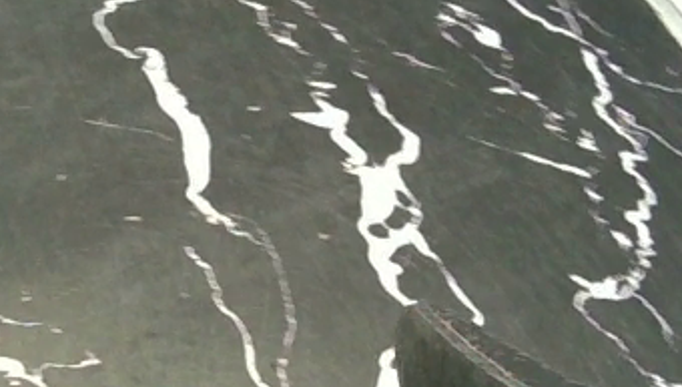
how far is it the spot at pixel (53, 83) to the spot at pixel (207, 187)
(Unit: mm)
I'd say 53 millimeters.
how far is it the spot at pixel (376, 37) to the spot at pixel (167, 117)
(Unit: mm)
I'd say 67 millimeters.
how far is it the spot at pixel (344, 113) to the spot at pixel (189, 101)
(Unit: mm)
I'd say 42 millimeters.
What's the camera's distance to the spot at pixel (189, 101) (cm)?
I'd estimate 23.4 centimeters.
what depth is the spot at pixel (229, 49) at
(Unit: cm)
24.6 centimeters or so.
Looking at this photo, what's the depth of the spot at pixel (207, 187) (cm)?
The camera is 22.2 centimeters from the spot at pixel (207, 187).
